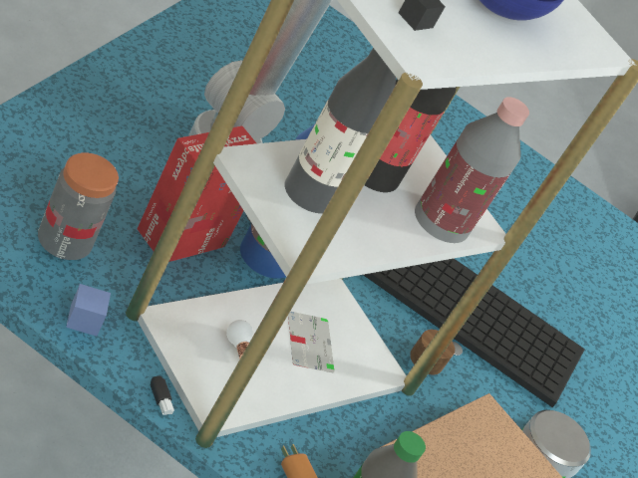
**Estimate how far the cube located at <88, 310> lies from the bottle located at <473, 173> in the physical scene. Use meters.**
Straight line: 0.45 m.

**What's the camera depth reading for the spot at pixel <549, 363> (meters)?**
Its depth is about 1.79 m.

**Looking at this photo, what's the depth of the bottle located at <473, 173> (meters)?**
Looks like 1.39 m.

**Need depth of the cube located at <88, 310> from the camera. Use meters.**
It's roughly 1.50 m from the lens.

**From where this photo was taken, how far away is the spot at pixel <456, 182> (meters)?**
The depth is 1.41 m.

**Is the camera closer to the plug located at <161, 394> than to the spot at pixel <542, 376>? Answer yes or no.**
yes

